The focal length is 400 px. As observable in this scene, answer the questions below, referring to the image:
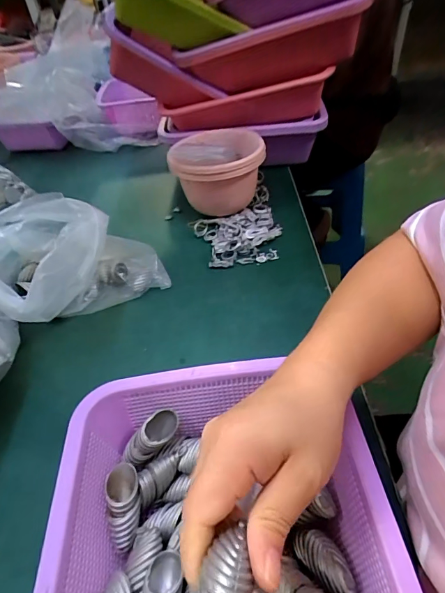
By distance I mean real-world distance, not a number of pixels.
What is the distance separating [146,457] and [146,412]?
1.48 inches

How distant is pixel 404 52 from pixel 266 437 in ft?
6.484

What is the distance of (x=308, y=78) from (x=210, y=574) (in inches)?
24.01

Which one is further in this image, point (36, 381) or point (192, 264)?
point (192, 264)

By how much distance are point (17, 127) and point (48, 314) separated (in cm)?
58.3

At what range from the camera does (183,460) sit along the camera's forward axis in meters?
0.332

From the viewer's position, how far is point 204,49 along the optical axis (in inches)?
20.99

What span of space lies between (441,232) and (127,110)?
0.711m

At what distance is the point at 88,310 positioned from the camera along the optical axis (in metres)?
0.521

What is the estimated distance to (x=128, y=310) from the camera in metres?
0.523

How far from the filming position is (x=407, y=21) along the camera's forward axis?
1.660 metres

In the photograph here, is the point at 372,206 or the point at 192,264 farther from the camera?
the point at 372,206

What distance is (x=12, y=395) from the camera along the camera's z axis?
44.9 cm

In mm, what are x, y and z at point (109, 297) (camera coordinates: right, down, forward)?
(-149, 1, 526)

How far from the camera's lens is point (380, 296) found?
286mm

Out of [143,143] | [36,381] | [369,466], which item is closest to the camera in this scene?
[369,466]

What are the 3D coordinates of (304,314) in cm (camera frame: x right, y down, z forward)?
(10.0, 2.2, 48.3)

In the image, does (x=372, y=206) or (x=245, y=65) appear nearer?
(x=245, y=65)

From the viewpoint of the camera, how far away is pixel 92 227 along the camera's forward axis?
43.4 cm

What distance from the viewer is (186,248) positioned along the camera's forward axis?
598 mm

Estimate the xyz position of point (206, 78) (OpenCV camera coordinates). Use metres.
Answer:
(-0.023, -0.321, 0.584)

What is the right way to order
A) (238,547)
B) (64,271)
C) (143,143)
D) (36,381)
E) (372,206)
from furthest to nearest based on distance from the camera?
(372,206) → (143,143) → (36,381) → (64,271) → (238,547)

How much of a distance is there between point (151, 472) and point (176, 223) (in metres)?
0.417
